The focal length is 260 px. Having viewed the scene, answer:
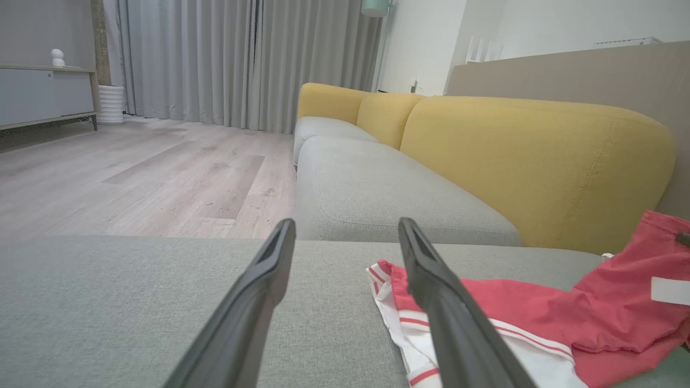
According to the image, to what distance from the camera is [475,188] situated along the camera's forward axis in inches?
36.56

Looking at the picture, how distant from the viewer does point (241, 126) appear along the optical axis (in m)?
3.380

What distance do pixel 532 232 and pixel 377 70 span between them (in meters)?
3.124

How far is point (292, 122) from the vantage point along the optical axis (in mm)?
3471

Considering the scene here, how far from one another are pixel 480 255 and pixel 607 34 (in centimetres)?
131.3

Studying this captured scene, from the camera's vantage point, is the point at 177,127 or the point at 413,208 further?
the point at 177,127

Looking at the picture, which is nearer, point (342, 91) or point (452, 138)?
point (452, 138)

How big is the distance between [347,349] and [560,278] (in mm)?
365

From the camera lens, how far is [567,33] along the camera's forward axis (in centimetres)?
119.7

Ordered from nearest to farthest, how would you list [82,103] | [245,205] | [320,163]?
[320,163] < [245,205] < [82,103]

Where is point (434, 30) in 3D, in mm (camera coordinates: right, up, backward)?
(672, 1316, -1940)

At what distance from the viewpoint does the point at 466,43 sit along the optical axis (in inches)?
65.28

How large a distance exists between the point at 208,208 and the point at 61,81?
67.97 inches

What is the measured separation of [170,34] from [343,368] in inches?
154.15

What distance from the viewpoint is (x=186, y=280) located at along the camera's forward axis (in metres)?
0.271

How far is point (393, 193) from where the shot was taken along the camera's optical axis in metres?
0.690

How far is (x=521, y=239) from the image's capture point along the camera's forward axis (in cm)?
70.1

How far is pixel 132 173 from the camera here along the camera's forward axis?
1.465 m

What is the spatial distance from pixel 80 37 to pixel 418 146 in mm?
3168

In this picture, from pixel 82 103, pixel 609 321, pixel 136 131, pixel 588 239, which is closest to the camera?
pixel 609 321

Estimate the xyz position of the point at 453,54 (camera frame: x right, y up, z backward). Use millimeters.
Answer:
(705, 982, -1679)

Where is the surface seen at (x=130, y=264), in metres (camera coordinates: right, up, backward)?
(-0.239, -0.067, -0.287)

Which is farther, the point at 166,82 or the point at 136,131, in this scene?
the point at 166,82
